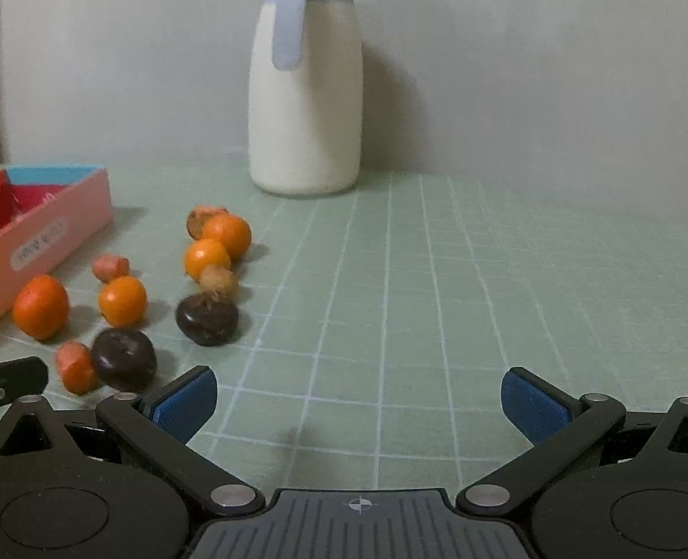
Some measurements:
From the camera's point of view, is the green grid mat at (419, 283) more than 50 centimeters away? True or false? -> False.
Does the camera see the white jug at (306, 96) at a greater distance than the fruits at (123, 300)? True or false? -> True.
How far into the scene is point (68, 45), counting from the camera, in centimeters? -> About 53.8 centimeters.
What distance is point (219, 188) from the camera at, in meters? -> About 0.489 meters.
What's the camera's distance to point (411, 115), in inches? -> About 21.5 inches.
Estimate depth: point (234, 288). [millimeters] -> About 281 millimeters.
